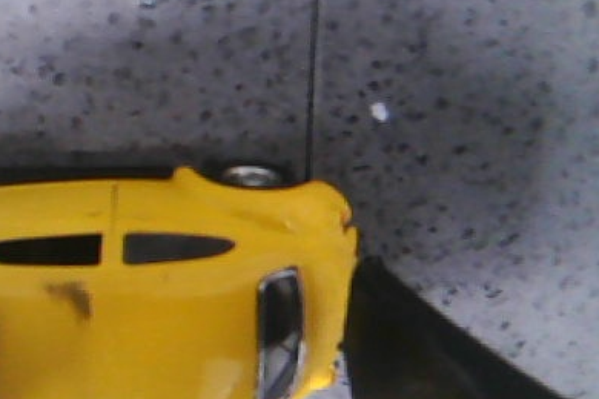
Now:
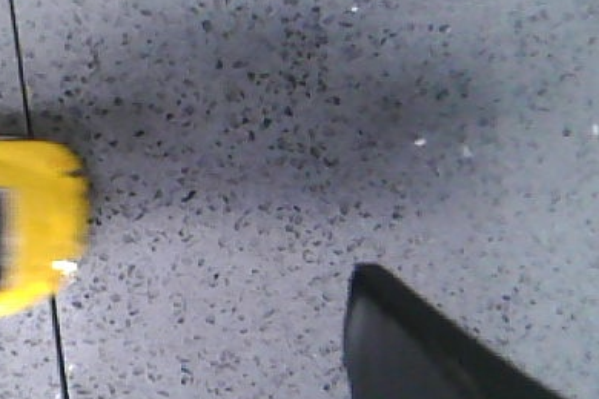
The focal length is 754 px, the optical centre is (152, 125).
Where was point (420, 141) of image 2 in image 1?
out of view
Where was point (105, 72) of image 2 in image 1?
[431, 61]
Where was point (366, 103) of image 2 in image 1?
out of view
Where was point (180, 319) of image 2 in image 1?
hidden
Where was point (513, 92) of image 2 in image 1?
out of view
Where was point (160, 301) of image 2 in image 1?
hidden
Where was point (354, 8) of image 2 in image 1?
out of view
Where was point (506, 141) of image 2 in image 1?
out of view
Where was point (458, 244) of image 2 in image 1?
out of view
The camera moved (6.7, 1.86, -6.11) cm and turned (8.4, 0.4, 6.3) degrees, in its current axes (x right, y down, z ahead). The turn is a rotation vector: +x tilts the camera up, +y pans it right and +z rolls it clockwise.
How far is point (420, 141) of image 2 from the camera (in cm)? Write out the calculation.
Same point in image 1: out of view, so can't triangulate
Depth by eye: about 22.0 cm
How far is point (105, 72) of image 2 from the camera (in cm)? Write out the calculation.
Same point in image 1: (431, 61)
Lens distortion: small
With the camera's turn undone = (431, 61) rotated by (-8.4, -0.4, -6.3) degrees = (421, 142)
Parallax in x = 421 - 105 = 316 px
Pixels from centre = 421 - 152 = 269 px
Depth = (focal length * move right - pixels from centre * move ahead) / parallax = (754 * 6.7 - 269 * (-6.11)) / 316 = (5051.8 - (-1643.59)) / 316 = 6695.39 / 316 = 21.2 cm
